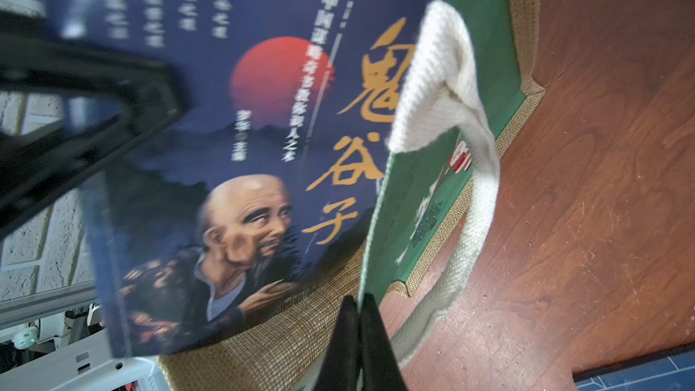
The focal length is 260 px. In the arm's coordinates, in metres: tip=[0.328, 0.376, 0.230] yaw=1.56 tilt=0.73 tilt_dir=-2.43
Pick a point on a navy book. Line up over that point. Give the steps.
Navy book: at (229, 213)
Where the gripper would land: (469, 228)
Offset right in the image ≈ -0.079 m
Offset up in the image ≈ 0.028 m
Image right, in the arm's axes = (cos(yaw), sin(yaw)) = (cos(1.56), sin(1.56)) = (0.011, 1.000)
Image up, in the arm's axes = (-sin(yaw), cos(yaw)) = (-1.000, 0.011)
Move = offset right × image right + offset up × image up = -0.079 × (0.011, 1.000) + 0.028 × (-1.000, 0.011) = (-0.029, -0.079) m
Goal = tip + move = (0.328, 0.376) + (-0.029, -0.079) = (0.299, 0.297) m
Length of the move = √((-0.029)² + (-0.079)²) = 0.084 m
Already lined up (within 0.02 m)? 0.084 ≥ 0.02, so no
